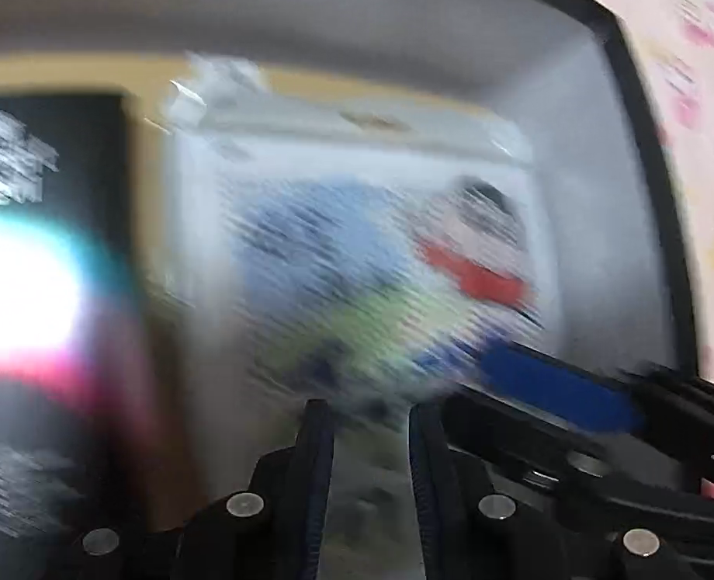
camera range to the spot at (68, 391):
10.0 centimetres.
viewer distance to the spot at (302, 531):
7.5 centimetres.
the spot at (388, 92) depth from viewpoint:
19.5 centimetres.
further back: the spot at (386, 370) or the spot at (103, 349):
The spot at (386, 370).
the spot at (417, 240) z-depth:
16.9 centimetres.
